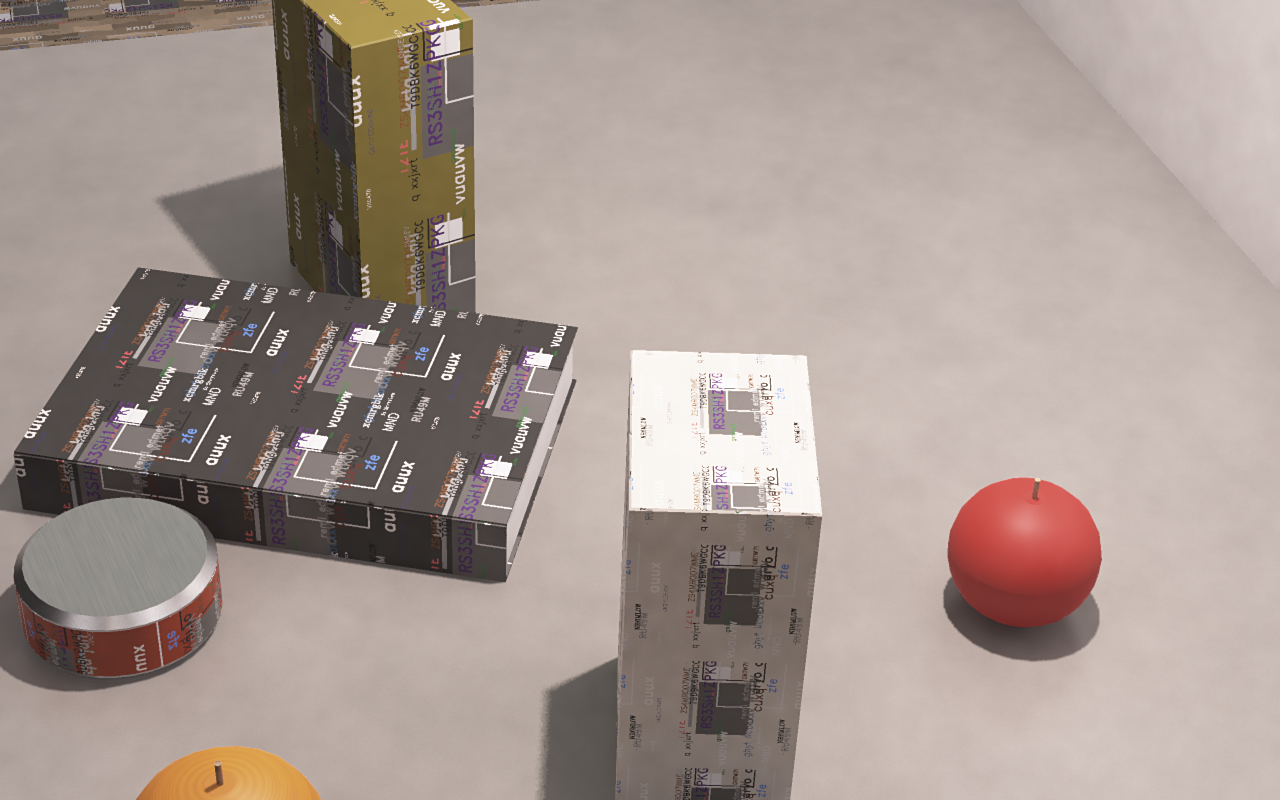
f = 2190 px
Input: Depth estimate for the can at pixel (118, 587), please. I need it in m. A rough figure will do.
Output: 0.92
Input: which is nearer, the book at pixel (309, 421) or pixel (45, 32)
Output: book at pixel (309, 421)
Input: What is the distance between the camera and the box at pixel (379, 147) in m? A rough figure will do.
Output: 1.05
